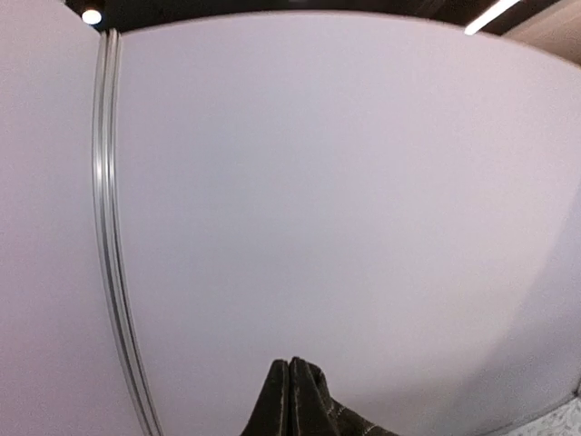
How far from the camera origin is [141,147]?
18.50 inches

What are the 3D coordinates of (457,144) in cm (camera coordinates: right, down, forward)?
(30.1, -12.3, 48.6)

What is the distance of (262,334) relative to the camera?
50.3cm

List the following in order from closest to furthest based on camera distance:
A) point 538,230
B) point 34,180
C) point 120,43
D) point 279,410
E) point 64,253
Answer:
1. point 279,410
2. point 34,180
3. point 64,253
4. point 120,43
5. point 538,230

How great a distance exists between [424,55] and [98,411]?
0.81 metres

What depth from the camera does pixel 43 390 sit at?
0.825 feet

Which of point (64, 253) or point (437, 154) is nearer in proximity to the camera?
point (64, 253)

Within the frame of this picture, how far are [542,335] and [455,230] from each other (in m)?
0.41

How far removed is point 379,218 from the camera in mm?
493

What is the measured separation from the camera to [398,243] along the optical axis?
0.50 meters

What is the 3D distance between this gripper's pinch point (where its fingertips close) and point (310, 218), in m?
0.40

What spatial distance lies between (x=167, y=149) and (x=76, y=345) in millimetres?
338

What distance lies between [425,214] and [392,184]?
0.262ft

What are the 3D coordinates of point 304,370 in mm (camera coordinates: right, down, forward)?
(5, 46, 83)

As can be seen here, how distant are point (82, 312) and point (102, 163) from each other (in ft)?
0.79

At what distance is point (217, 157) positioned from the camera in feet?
1.56

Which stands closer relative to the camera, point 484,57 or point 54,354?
point 54,354

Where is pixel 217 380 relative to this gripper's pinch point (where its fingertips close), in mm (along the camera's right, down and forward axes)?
(-131, 255, 413)

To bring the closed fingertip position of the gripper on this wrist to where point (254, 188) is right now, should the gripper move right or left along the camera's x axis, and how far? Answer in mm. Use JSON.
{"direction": "left", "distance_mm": 53}

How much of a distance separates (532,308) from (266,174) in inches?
25.24

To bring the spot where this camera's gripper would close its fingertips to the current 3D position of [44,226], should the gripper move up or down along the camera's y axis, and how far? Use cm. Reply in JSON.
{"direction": "up", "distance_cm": 3.6}

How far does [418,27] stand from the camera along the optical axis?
18.13 inches

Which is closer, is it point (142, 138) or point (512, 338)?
point (142, 138)

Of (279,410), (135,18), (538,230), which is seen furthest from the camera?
(135,18)

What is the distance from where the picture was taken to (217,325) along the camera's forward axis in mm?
499

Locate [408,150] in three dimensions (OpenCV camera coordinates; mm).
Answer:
(201, -107, 485)

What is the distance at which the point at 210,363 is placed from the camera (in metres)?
0.50
